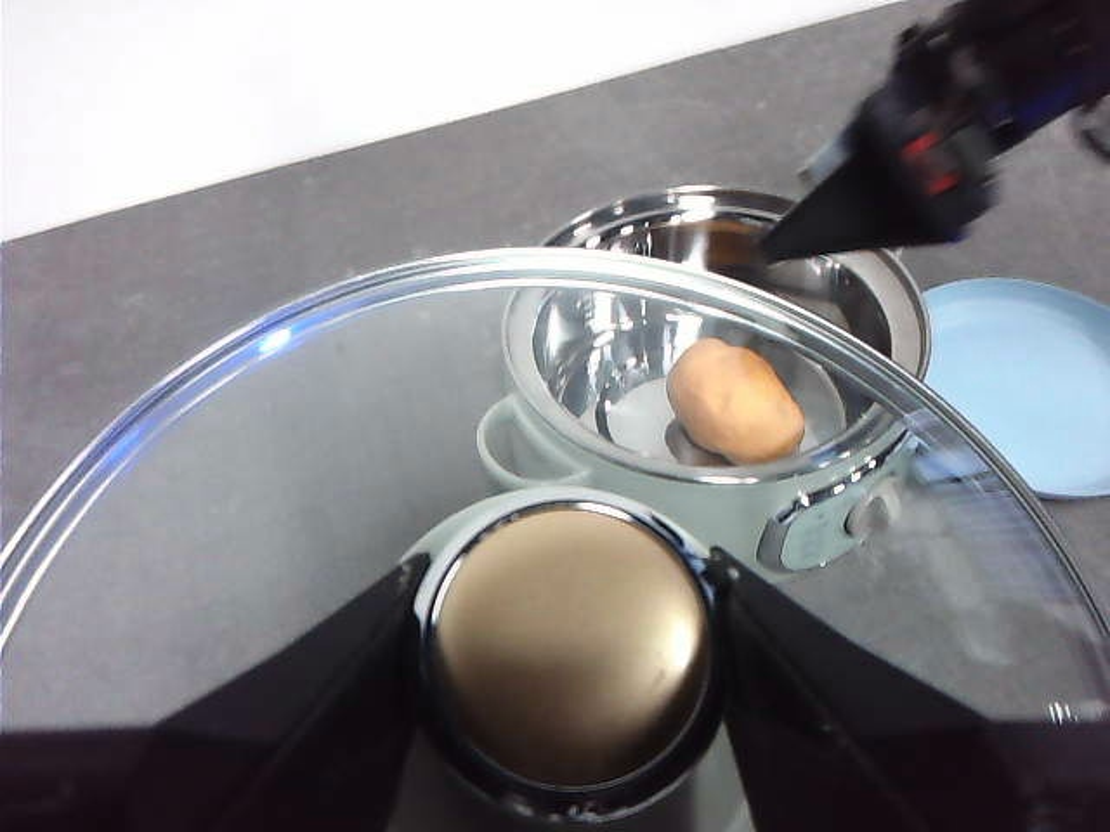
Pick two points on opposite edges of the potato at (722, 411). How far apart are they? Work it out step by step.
Real size ≈ 5.9 cm
Edges: (689, 435), (776, 375)
Apparent size = sqrt((776 - 689)^2 + (435 - 375)^2) = 106 px
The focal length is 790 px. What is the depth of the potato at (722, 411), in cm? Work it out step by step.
Depth = focal length * real size / apparent size = 790 * 5.9 / 106 = 44.0 cm
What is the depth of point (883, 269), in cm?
46.2
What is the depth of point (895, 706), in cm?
8.2
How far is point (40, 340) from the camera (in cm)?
67.3
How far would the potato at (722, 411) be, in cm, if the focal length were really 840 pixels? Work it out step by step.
Depth = focal length * real size / apparent size = 840 * 5.9 / 106 = 46.8 cm
